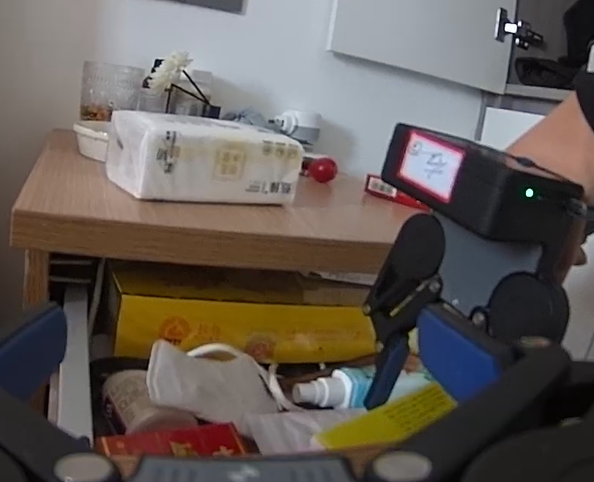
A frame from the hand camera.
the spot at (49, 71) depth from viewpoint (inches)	25.9
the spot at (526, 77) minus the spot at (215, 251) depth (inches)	20.5
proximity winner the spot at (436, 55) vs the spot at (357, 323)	spot at (357, 323)
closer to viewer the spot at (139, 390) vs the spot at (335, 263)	spot at (139, 390)
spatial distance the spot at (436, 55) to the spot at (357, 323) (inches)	22.6
